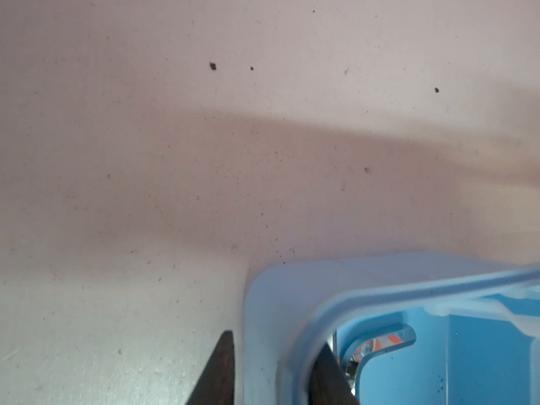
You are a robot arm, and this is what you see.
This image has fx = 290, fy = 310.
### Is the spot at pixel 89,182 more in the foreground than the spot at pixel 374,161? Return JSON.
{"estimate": true}

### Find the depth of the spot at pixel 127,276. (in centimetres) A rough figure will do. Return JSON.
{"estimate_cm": 13}

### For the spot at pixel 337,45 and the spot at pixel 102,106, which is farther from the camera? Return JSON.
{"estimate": "spot at pixel 337,45"}

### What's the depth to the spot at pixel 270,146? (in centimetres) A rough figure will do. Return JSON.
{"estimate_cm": 15}

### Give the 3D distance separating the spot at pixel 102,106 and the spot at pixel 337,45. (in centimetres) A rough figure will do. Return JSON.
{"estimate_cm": 13}

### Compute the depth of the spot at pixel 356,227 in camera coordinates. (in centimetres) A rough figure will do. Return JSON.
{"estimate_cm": 17}

